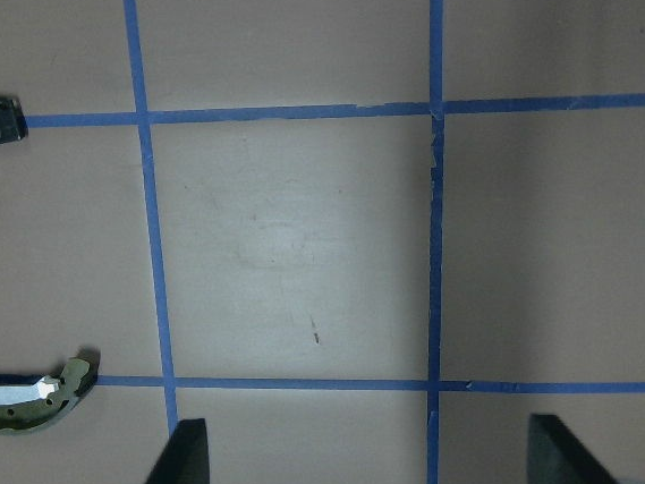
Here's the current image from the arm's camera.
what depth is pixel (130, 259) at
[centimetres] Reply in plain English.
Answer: Its depth is about 46.4cm.
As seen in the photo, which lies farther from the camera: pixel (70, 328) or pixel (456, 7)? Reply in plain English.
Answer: Pixel (70, 328) is the more distant one.
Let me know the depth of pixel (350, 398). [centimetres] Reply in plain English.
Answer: I'd say 47.5cm.
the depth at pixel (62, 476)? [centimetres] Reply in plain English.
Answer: The camera is 52.1cm from pixel (62, 476).
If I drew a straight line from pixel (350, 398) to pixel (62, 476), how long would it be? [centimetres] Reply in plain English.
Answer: approx 30.1cm
